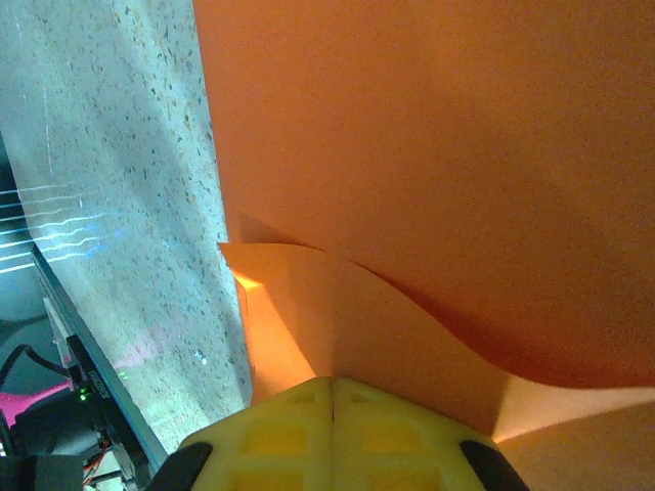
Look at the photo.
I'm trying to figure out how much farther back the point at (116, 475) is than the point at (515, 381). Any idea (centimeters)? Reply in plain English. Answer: By about 32.8 cm.
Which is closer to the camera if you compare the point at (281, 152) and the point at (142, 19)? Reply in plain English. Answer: Looks like the point at (281, 152).
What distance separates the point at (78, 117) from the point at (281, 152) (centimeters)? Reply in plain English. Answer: Best guess: 17.0 cm.
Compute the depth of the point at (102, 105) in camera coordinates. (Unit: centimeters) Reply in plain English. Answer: It's 16.8 cm away.
